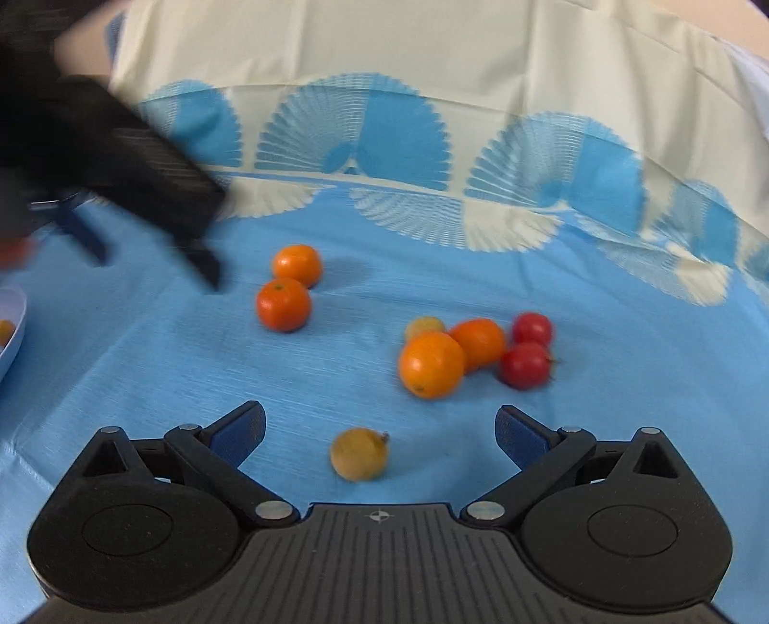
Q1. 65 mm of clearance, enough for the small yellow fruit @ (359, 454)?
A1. yes

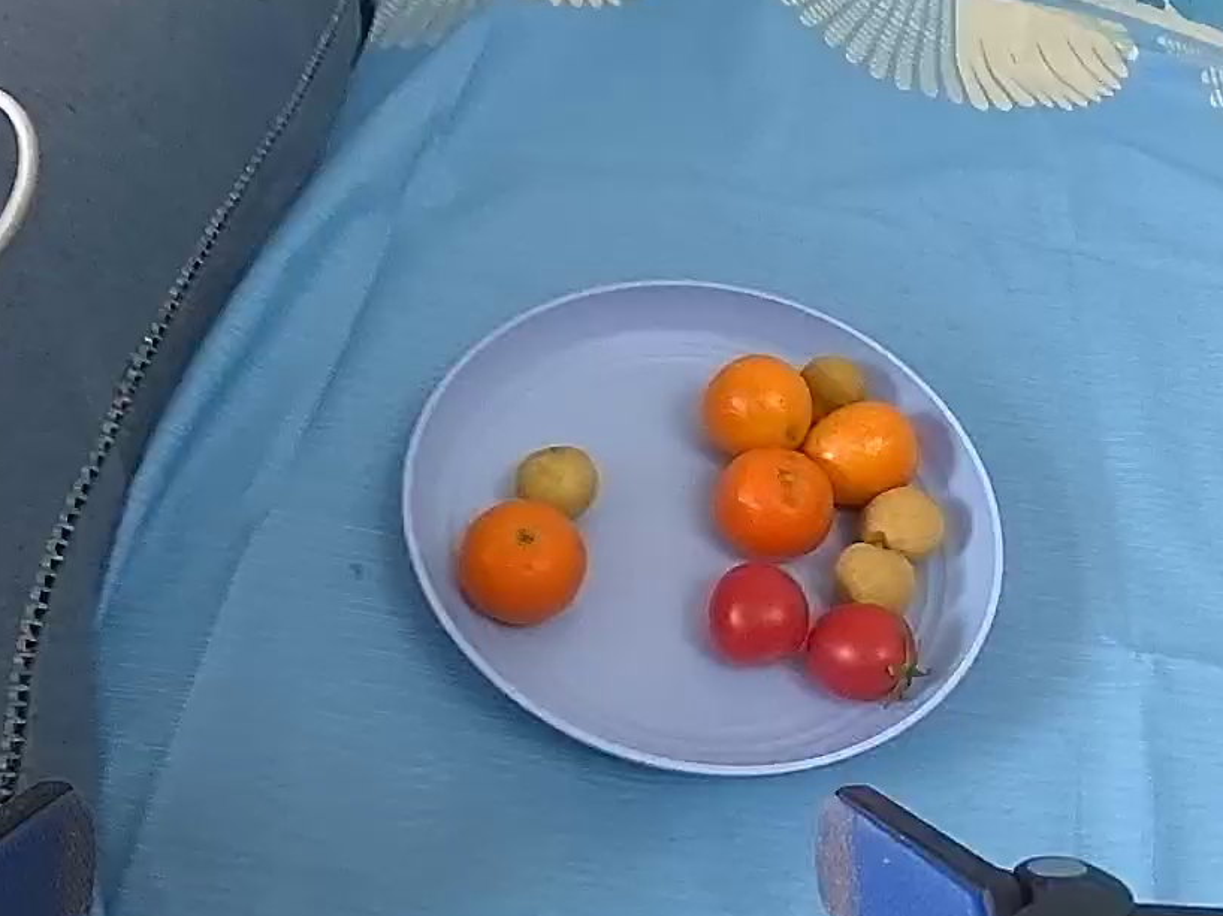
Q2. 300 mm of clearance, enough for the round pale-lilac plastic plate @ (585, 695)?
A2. yes

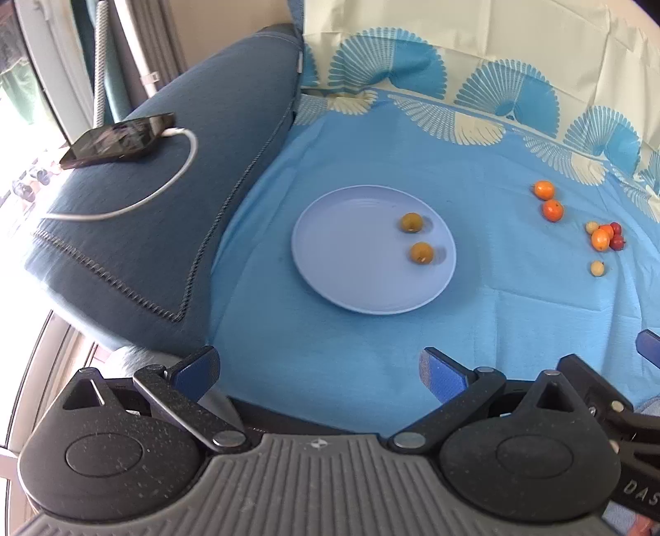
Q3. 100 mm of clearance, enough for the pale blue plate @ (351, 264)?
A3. no

